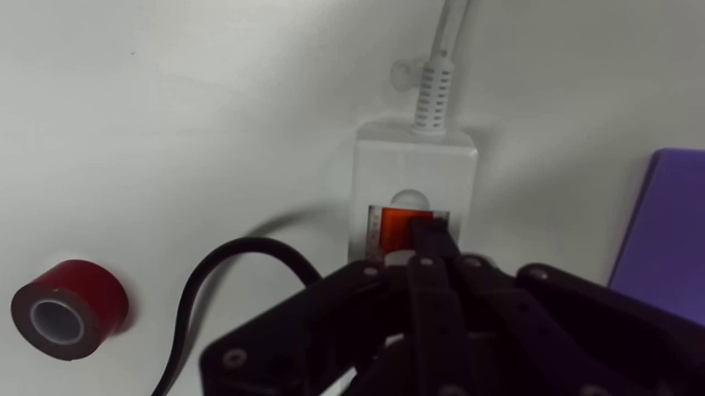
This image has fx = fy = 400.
The red tape roll less wide than 5 in?
=> yep
What is the depth value of the red tape roll in inches? Digits only.
=> 8.4
